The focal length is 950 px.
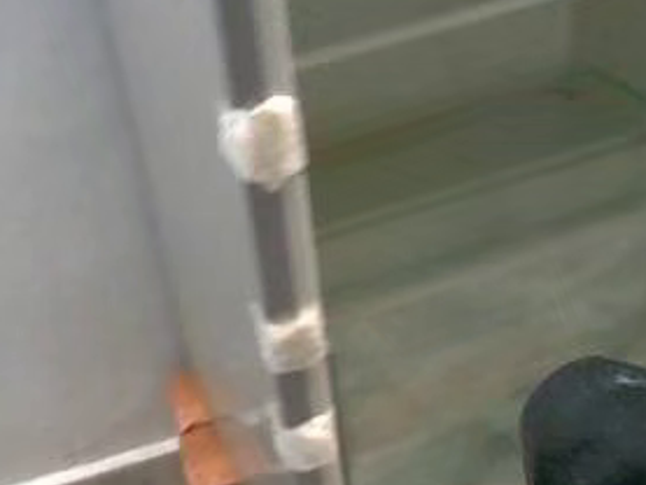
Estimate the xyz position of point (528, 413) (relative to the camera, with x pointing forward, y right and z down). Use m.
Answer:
(0.108, 0.023, 0.019)

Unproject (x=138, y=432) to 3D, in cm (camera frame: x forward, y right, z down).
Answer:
(103.9, -20.6, 21.3)

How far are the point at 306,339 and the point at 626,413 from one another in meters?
0.431

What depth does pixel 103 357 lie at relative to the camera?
38.58 inches

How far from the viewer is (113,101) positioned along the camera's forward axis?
0.863 meters

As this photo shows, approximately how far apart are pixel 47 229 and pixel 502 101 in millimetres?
432

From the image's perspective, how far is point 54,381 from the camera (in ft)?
3.193

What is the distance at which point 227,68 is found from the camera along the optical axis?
0.436 meters

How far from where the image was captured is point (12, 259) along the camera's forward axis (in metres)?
0.897

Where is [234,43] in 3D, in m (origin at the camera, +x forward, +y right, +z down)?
(0.430, -0.040, -0.087)

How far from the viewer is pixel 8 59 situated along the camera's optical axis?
81.8cm

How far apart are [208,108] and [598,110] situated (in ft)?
1.563

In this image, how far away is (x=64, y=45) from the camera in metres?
0.828

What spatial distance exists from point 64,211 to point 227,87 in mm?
495

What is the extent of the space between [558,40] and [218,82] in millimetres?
522

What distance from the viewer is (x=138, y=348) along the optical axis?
3.240ft

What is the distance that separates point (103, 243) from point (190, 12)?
0.484 meters

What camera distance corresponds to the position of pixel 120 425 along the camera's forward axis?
1028 mm
